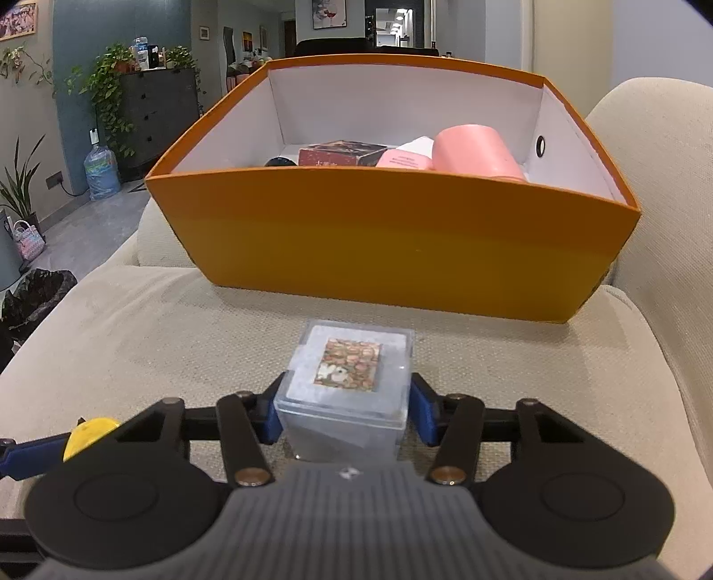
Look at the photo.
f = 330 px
> For this image, determine the depth of point (471,133). A rough figure will do.
Somewhere near 0.19 meters.
> Find the real distance, not the image one, between point (425,324) and point (471,133). A rough figure will do.
~0.13 meters
> Tell me the distance between the camera and point (518,59). A rough figure will do.
The depth is 1.21 meters.
> What is the direct line distance between point (453,341) and point (122,240)? A rough figure will do.
Estimated: 1.68 meters.
> Depth reading at point (453,341)? A rough figure will do.
It's about 0.20 meters away.
> Is point (639,299) less than 0.52 meters from the camera?
yes
> Say the depth of point (122,240). A rough figure will do.
It's about 1.34 meters away.
